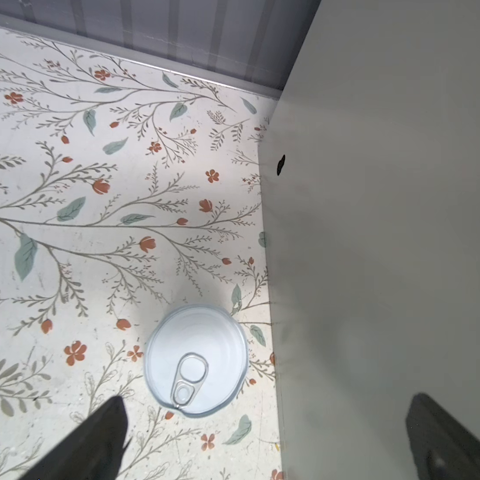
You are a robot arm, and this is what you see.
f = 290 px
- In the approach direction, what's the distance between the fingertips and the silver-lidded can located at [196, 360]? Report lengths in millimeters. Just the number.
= 95
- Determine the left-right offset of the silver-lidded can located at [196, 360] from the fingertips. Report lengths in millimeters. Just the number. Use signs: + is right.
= -50
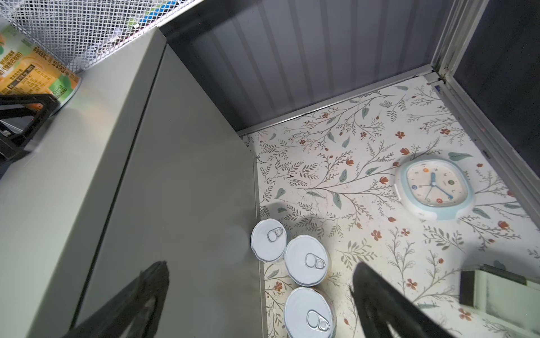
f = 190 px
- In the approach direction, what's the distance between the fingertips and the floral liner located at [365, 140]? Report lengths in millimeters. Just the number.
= 353
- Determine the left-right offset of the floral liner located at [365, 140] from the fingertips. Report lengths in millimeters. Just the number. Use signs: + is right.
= 249
